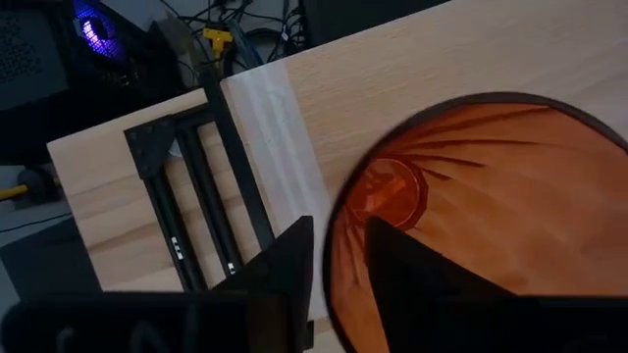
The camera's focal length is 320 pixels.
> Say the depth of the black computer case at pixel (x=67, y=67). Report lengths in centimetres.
56.1
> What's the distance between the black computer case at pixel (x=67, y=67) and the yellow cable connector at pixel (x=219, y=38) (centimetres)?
70.2
